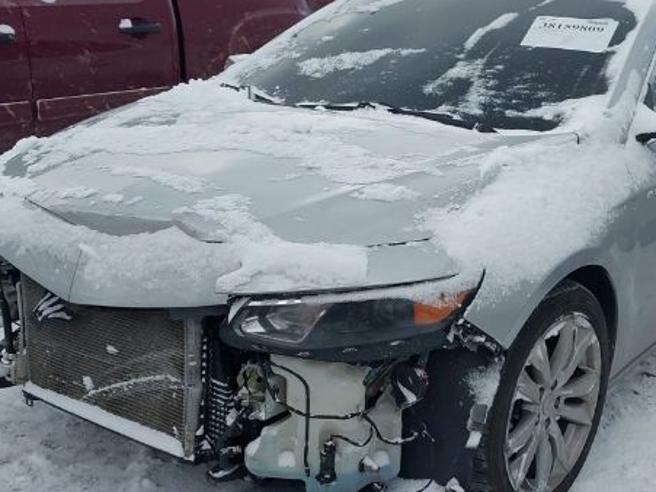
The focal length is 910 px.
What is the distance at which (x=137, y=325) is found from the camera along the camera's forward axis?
2453 mm

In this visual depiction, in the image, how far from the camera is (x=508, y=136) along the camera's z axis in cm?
291

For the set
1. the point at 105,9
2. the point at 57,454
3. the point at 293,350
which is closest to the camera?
the point at 293,350

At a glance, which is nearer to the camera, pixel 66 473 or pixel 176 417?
pixel 176 417

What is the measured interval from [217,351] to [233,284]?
24 centimetres

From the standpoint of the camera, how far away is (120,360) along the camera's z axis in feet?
8.30

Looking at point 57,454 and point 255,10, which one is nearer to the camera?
point 57,454

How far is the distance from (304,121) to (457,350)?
1178 mm

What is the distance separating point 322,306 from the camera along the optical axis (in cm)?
218

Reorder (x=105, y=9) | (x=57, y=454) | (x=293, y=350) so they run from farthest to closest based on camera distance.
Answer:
(x=105, y=9), (x=57, y=454), (x=293, y=350)

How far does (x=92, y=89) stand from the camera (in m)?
5.24

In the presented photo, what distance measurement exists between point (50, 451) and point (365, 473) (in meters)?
1.28

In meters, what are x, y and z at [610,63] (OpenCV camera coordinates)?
(0.99, -0.64, 3.14)

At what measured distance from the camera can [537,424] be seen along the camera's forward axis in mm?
2632

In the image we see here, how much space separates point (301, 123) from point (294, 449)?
1.26m

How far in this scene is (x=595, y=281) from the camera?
9.21ft

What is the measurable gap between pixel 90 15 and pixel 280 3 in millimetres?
1480

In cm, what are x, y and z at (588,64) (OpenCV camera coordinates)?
(92, -64, 315)

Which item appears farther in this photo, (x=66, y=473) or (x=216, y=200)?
(x=66, y=473)

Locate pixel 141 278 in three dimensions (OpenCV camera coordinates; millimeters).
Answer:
(-466, 82, 2330)

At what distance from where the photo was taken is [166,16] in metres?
5.59

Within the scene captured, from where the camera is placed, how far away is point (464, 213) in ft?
7.94

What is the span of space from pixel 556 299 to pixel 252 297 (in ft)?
2.95
